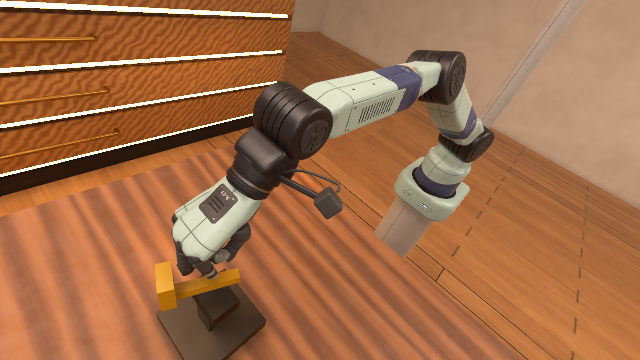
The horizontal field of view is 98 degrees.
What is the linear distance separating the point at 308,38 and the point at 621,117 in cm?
411.4

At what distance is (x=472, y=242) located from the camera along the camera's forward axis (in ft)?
6.573

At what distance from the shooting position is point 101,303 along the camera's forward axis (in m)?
0.475

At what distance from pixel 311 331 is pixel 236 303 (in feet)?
0.602

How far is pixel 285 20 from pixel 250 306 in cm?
196.6

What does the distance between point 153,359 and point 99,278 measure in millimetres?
182

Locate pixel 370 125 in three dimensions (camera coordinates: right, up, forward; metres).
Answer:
(0.526, 0.568, 2.920)

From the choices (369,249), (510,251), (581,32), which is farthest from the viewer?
(581,32)

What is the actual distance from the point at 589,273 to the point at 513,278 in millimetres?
770

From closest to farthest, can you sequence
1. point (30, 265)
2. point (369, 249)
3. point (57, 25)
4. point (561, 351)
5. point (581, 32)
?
point (30, 265), point (369, 249), point (57, 25), point (561, 351), point (581, 32)

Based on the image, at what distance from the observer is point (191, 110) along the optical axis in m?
1.832

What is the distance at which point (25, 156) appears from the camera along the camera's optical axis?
133.4 centimetres

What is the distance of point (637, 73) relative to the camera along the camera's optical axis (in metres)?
2.779

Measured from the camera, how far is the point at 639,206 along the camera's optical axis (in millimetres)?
3107

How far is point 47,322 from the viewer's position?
438 mm

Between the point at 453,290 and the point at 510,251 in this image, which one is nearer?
the point at 453,290

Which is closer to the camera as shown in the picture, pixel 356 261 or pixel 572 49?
pixel 356 261

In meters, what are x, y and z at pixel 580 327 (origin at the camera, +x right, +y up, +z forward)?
(1.576, -0.892, 1.696)

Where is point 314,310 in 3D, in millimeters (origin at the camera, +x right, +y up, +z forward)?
(-11, -261, 560)

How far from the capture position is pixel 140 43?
1.393m

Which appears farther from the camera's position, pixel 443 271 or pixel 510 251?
pixel 510 251

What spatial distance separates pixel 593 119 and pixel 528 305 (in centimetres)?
265.9

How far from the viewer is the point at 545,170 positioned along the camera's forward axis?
322.8 centimetres
